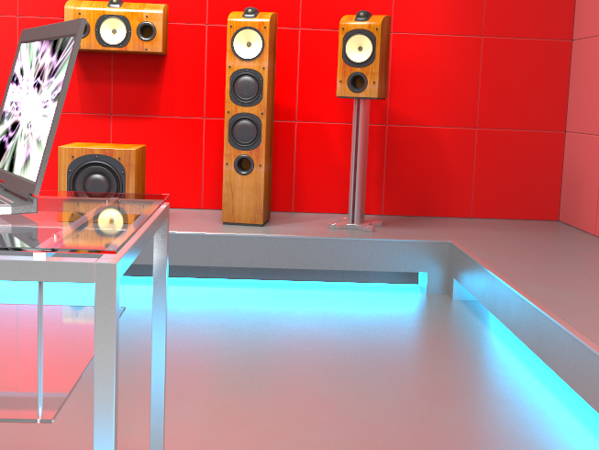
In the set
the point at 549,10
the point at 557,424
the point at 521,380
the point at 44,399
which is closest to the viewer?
the point at 44,399

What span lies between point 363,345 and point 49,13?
8.44 ft

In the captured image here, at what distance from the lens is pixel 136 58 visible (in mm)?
4331

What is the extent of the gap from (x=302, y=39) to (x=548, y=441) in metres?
2.76

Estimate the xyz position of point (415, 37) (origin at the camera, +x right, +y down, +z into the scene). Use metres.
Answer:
(0.63, -1.02, 4.38)

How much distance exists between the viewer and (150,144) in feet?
14.5

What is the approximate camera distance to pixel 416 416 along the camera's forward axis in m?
2.31

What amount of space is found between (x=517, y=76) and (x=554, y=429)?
2.62 m

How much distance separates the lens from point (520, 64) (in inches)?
175

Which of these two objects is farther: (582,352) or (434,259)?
(434,259)

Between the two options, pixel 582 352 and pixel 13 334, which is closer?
pixel 13 334

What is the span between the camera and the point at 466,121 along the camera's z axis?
4.47 m

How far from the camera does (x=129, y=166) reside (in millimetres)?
3812

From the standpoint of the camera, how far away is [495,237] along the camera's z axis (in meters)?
3.92

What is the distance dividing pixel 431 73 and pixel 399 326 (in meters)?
1.74

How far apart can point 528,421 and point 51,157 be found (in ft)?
9.92

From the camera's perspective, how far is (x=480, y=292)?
128 inches

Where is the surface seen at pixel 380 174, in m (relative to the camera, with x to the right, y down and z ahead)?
(0.45, -0.28, 4.49)

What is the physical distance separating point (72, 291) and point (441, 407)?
1.85 m

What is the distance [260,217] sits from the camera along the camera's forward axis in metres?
3.95

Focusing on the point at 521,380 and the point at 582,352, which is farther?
the point at 521,380

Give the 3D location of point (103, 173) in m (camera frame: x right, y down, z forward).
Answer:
(-0.92, -0.24, 3.82)

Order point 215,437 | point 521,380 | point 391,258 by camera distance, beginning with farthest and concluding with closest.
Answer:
point 391,258
point 521,380
point 215,437
